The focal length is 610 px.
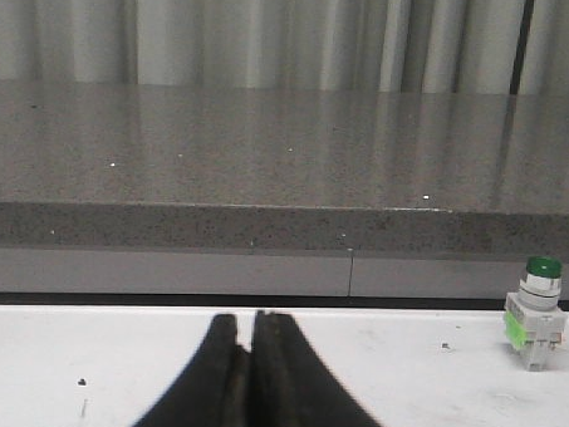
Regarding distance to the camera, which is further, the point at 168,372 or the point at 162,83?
the point at 162,83

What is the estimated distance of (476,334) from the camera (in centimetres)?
52.1

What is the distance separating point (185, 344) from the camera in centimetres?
48.3

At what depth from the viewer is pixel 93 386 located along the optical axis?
0.427 meters

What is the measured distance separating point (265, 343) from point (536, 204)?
497mm

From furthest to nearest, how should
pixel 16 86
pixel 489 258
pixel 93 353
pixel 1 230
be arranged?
1. pixel 16 86
2. pixel 489 258
3. pixel 1 230
4. pixel 93 353

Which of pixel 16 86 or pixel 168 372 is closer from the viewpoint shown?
pixel 168 372

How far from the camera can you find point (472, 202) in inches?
21.32

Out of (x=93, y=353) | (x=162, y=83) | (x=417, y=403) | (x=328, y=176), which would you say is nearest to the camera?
(x=417, y=403)

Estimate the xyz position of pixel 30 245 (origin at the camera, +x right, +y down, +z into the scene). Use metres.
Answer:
(-0.214, 0.027, 0.513)

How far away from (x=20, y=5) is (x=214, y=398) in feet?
3.671

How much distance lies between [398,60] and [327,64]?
0.128m

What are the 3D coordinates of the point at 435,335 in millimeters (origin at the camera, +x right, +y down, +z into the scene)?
(124, 101, 515)

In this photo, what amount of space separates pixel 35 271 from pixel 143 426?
495 mm

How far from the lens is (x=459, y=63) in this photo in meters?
1.151

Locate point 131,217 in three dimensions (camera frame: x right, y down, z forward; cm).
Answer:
(-12.8, 0.4, 50.8)

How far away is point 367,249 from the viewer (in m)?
0.530

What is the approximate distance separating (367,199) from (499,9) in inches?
28.10

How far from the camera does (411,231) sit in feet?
1.725

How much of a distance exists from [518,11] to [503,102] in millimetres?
174

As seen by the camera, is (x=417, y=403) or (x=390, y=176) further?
(x=390, y=176)

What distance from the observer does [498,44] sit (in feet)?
3.651

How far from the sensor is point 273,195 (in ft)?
1.775
